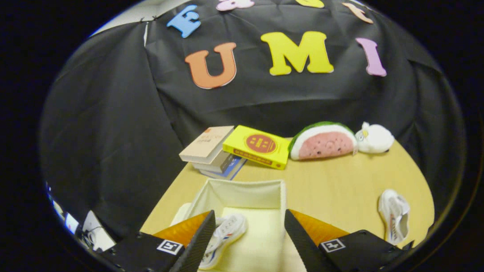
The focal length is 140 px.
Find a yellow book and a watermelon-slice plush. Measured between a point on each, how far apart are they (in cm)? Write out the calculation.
Yellow book: pixel (250, 143), depth ≈ 59.1 cm
Watermelon-slice plush: pixel (325, 140), depth ≈ 51.5 cm
Offset in the image plane ≈ 29.7 cm
Depth offset = 59.1 − 51.5 = 7.6 cm
Total distance = √(offset in the image plane² + depth offset²) = √(29.7² + 7.6²) = 30.7 cm
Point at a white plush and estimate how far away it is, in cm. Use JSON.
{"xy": [374, 138], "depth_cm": 45.4}
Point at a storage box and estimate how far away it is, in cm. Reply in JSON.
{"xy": [258, 198], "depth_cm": 35.1}
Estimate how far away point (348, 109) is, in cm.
68.3
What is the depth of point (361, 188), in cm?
37.8
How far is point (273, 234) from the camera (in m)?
0.313
